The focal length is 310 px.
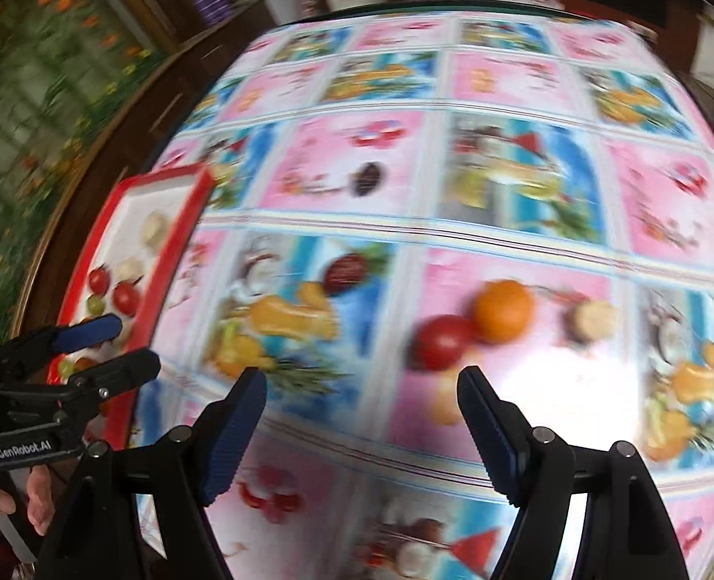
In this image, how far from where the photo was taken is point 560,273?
16.3 cm

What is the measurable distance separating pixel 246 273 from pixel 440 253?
0.142m

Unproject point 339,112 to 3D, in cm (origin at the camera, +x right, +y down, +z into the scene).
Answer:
(-1.8, -17.8, 27.7)

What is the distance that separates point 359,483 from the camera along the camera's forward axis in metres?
0.151

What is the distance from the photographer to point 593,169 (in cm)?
17.9

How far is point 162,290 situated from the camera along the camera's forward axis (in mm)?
238

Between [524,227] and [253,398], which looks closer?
[253,398]

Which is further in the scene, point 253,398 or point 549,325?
point 549,325

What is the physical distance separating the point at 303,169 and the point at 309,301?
0.125 metres

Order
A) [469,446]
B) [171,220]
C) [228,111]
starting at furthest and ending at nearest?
[228,111], [171,220], [469,446]

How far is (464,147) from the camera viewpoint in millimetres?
218

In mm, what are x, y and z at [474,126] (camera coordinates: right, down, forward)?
(98, -138, 224)

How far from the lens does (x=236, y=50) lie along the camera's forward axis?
103.6 centimetres

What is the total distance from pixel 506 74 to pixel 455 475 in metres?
0.357

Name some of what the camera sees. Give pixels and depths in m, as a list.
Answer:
- bench (516, 170): 0.198 m
- tomato (440, 341): 0.146 m
- orange (505, 311): 0.139 m

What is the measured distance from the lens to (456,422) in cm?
15.1

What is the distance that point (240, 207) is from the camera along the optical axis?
0.260 meters

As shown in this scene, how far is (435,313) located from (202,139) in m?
0.368
